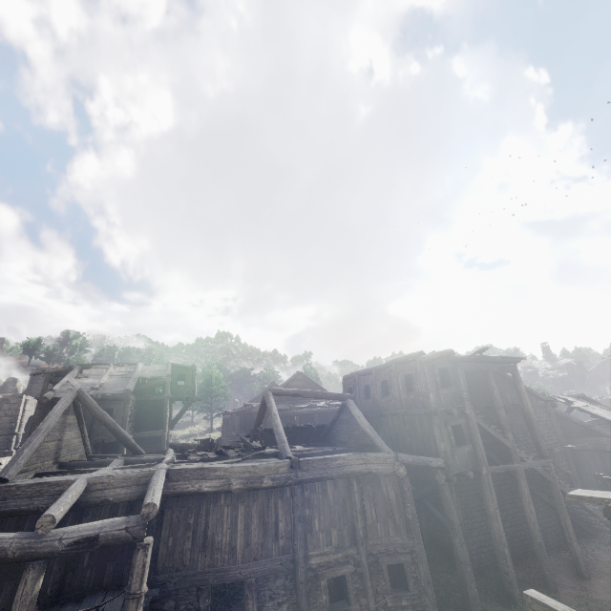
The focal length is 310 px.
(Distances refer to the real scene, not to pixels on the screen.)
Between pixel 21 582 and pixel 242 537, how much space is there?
5.75 m

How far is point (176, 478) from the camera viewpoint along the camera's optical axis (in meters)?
10.4

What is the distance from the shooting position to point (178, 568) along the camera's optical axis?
31.2 feet

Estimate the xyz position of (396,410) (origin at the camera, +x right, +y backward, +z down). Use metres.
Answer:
(5.26, -17.64, 6.04)

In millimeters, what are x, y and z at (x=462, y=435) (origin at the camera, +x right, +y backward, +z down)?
(7896, -15359, 6552)

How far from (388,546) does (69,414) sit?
14915 millimetres

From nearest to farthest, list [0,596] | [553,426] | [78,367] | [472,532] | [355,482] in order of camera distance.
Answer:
[0,596], [355,482], [472,532], [553,426], [78,367]

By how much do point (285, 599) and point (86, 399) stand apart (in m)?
11.9

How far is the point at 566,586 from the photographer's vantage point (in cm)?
1405

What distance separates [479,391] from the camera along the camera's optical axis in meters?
19.4

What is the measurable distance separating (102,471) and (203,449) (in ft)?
14.8

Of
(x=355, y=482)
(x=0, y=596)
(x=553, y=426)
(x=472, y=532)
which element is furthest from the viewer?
(x=553, y=426)

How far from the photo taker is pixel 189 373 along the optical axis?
28859mm

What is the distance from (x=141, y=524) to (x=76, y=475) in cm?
384

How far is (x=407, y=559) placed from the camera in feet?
38.2

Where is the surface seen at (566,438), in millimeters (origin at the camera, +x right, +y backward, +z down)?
(19444, -22750, 9918)

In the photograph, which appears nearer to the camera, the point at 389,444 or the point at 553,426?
the point at 389,444

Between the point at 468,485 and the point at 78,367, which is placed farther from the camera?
the point at 78,367

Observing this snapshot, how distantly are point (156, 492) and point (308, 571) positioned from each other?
20.1 ft

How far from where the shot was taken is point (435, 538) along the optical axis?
55.3ft

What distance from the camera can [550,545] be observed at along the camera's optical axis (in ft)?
55.9

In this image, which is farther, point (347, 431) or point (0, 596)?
point (347, 431)

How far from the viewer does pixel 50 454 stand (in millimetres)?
12570
